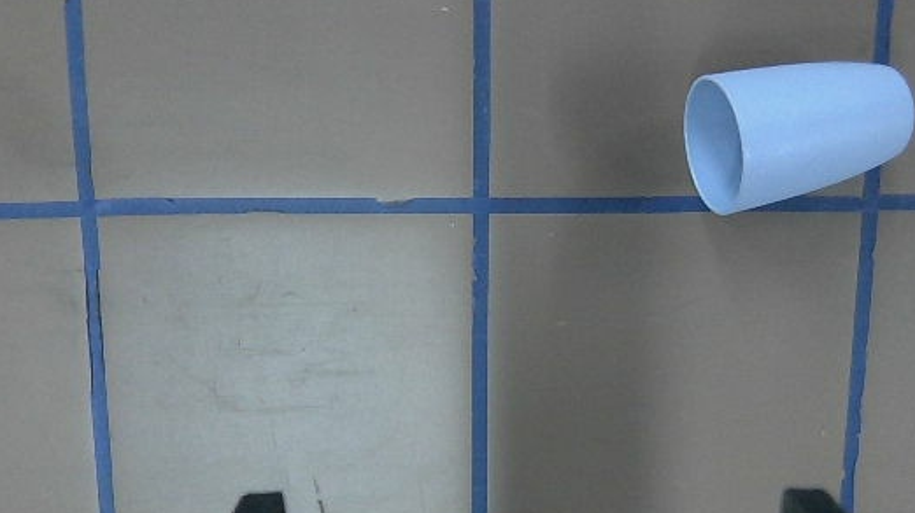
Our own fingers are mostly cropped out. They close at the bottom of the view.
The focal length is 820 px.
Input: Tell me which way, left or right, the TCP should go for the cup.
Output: Right
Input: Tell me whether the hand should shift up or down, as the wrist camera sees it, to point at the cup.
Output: Up
